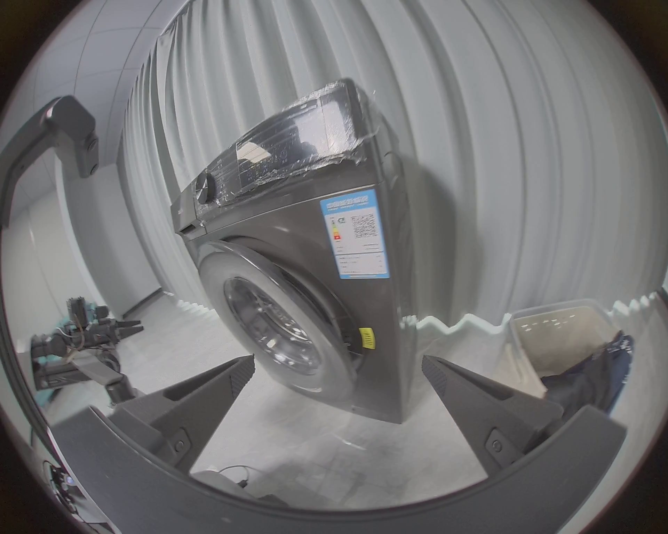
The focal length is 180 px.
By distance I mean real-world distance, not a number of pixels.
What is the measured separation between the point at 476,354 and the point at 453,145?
2.630ft

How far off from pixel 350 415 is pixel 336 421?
0.054m

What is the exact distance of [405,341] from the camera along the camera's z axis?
0.301 metres

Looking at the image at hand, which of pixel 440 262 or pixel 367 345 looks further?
pixel 440 262

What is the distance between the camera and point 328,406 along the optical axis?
1.960 feet

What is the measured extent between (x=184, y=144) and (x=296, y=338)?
4.525 ft

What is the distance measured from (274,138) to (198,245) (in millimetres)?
370

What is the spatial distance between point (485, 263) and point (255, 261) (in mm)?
825

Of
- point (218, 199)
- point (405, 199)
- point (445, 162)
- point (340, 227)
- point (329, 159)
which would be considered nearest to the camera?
point (329, 159)

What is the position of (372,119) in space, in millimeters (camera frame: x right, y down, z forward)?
(41, -158, 158)

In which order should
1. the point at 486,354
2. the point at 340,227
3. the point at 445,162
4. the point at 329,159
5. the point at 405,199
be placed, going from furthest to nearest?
the point at 486,354
the point at 445,162
the point at 405,199
the point at 340,227
the point at 329,159

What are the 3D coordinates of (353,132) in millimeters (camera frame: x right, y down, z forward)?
(18, -129, 149)

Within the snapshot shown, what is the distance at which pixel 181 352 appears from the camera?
3.467 ft

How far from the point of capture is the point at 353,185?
182mm

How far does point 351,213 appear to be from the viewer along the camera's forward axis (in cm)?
19.9

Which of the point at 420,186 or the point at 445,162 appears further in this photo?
the point at 420,186

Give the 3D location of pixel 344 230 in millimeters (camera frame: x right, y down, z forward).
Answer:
(13, -44, 213)

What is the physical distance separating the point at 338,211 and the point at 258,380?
0.930m

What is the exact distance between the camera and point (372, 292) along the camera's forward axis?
0.794 ft

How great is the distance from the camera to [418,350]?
0.727m

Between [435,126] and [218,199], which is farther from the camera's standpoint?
[435,126]

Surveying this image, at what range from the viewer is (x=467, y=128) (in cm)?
44.3

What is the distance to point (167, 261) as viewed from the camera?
1.433 m
